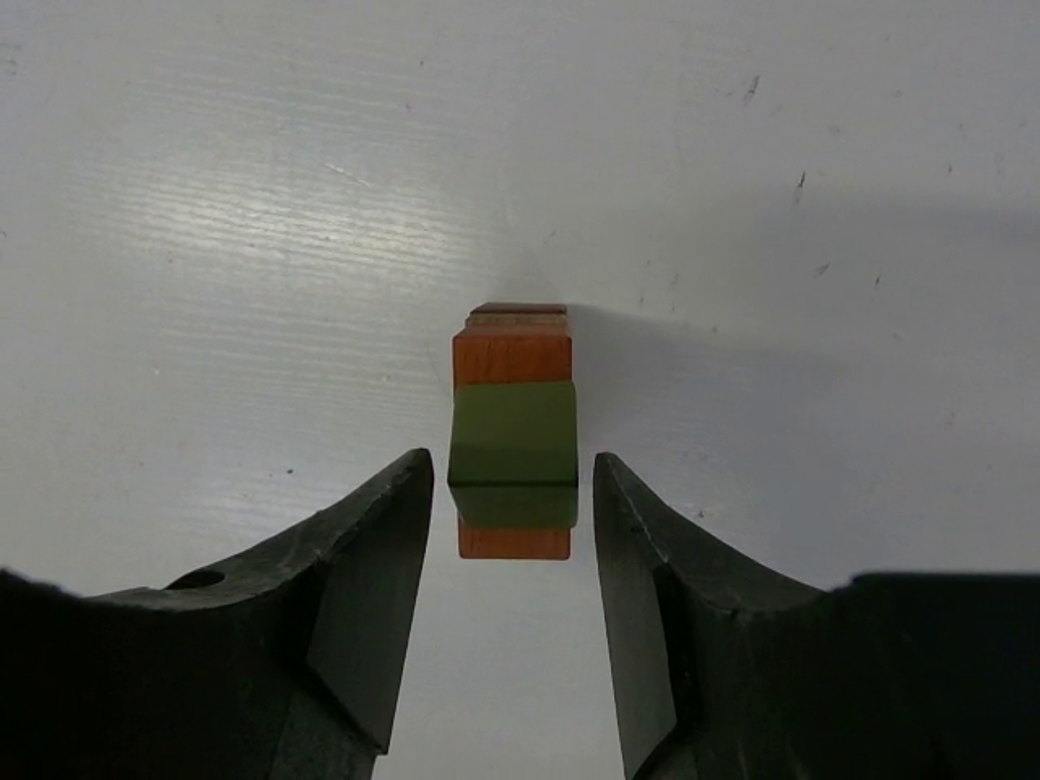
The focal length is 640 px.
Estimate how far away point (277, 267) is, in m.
0.230
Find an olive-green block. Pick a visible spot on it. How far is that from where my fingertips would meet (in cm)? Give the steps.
Where the fingertips would meet: at (509, 467), depth ≈ 14.9 cm
Olive-green block: at (514, 431), depth ≈ 14.8 cm
Ahead = object depth - fingertip depth = 14.8 - 14.9 = -0.1 cm
Right of the fingertips ≈ 0.1 cm
Down from the fingertips ≈ -0.8 cm
Distance = sqrt(ahead^2 + right^2 + down^2) = sqrt((-0.1)^2 + 0.1^2 + (-0.8)^2) = 0.8 cm
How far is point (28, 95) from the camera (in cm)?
22.0
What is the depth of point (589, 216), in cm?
22.3
